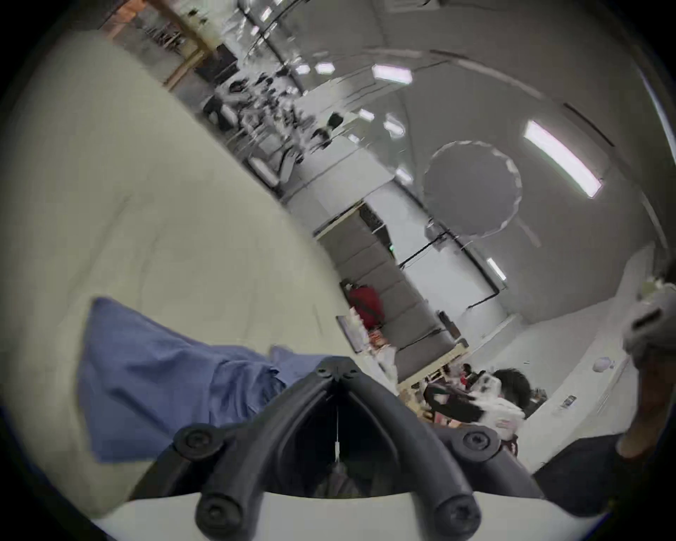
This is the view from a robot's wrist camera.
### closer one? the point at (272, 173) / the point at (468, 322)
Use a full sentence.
Comparing the point at (272, 173) with the point at (468, 322), the nearer to the camera is the point at (272, 173).

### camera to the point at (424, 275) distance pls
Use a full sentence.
The camera depth at the point at (424, 275) is 22.8 ft.

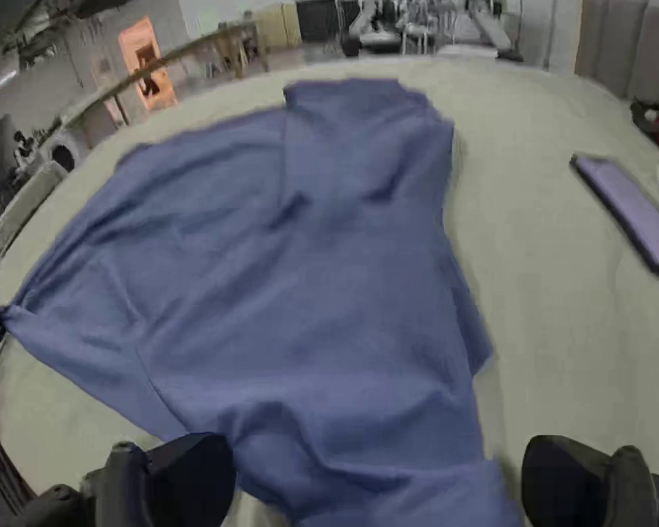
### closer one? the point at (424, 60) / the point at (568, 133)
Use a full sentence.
Comparing the point at (424, 60) with the point at (568, 133), the nearer to the camera is the point at (568, 133).

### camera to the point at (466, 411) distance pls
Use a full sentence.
The camera depth at the point at (466, 411) is 0.3 ft.

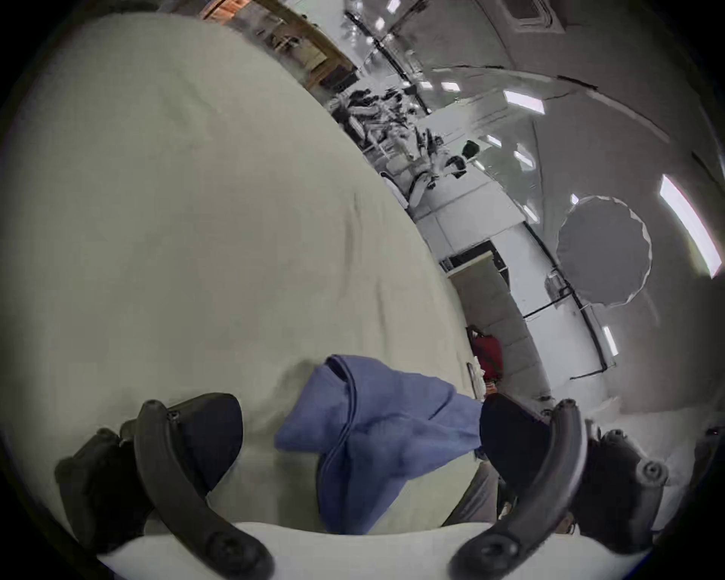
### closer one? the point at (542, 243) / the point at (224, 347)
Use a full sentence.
Comparing the point at (542, 243) with the point at (224, 347), the nearer to the camera is the point at (224, 347).

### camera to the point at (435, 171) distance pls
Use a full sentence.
The camera depth at the point at (435, 171) is 6.9 ft.

